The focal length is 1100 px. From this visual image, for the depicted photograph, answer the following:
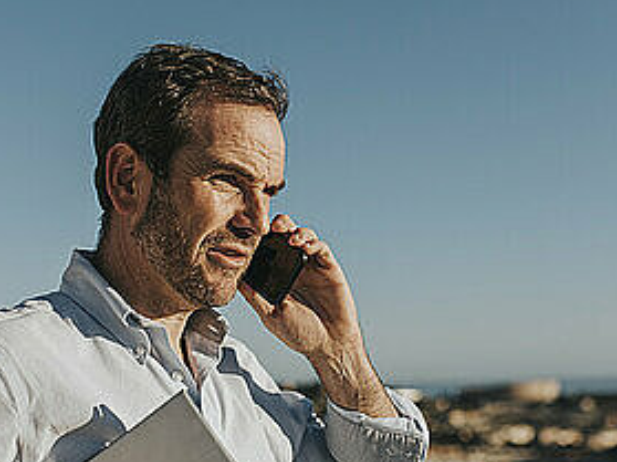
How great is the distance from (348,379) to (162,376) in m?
0.24

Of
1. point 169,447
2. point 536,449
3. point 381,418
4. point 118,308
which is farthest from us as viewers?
point 536,449

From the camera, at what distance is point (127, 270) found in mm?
962

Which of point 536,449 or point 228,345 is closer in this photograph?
point 228,345

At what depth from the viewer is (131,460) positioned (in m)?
0.75

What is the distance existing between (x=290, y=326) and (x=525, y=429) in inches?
817

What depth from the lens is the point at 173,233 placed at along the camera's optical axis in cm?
93

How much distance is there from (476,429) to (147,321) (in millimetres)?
19541

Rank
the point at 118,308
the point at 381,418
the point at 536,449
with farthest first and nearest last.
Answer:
the point at 536,449, the point at 381,418, the point at 118,308

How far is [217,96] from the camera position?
95cm

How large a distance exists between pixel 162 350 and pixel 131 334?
0.11 feet

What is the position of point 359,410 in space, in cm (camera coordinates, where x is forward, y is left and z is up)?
(111, -5, -18)

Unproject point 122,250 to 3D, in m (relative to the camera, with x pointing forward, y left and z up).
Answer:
(0.97, 0.16, -0.02)

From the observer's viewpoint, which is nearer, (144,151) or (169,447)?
(169,447)

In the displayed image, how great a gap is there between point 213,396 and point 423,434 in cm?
23

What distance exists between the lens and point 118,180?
0.97 metres

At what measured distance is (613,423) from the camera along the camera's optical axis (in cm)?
2259

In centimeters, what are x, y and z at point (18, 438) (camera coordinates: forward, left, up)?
(78, 21, -15)

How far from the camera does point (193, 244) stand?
931 mm

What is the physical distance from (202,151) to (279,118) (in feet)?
0.34

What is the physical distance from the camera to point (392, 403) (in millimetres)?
1136

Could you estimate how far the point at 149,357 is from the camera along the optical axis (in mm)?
938
